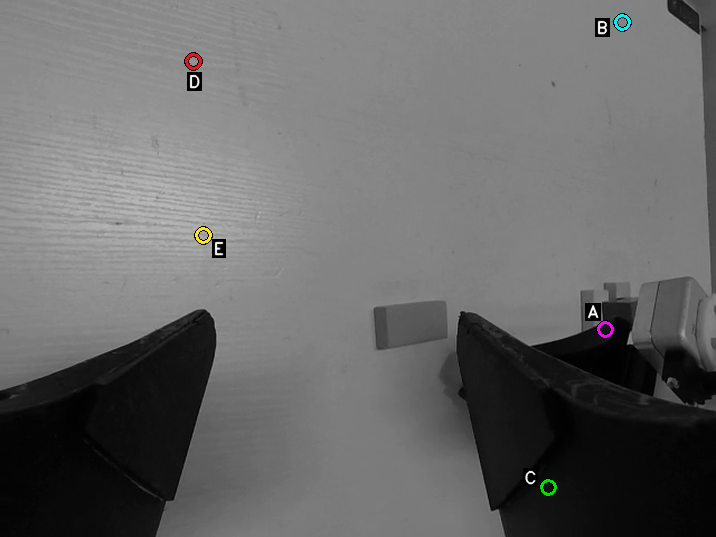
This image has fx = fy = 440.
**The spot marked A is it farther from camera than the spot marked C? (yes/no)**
Yes.

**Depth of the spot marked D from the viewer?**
I'd estimate 26.6 centimeters.

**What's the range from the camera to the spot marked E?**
Looks like 26.6 centimeters.

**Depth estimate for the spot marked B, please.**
Its depth is about 54.3 centimeters.

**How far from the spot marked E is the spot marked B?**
My estimate is 58.9 centimeters.

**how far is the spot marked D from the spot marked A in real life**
The distance is about 30.8 centimeters.

